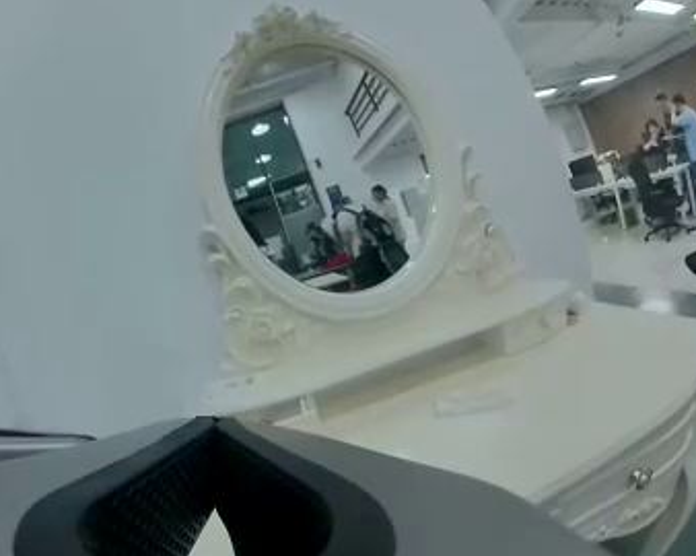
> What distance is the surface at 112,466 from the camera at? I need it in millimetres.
61 mm
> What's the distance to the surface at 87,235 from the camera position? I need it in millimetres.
535 mm
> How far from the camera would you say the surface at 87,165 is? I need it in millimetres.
521 mm
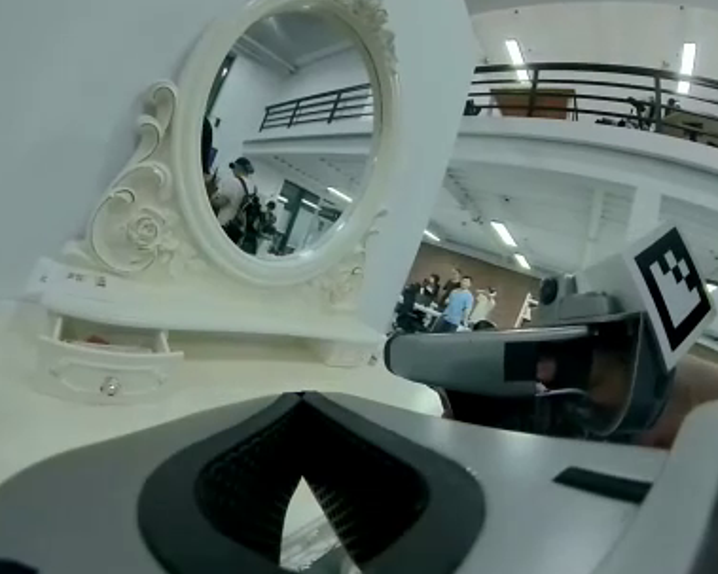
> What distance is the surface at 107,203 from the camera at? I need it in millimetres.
311 mm
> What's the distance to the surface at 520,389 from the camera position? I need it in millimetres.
132 mm
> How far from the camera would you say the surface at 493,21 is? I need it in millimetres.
3165 mm
